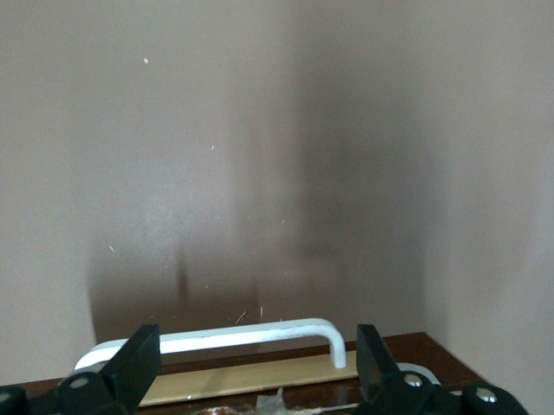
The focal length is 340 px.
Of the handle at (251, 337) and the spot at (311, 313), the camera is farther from the spot at (311, 313).
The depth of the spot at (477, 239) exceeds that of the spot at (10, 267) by 5.1 centimetres.
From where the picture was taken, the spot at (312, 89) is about 34.5 centimetres away.
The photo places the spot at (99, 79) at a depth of 32.2 centimetres.
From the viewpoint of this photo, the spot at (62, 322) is 34.2 centimetres away.
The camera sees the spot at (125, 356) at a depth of 12.4 centimetres.
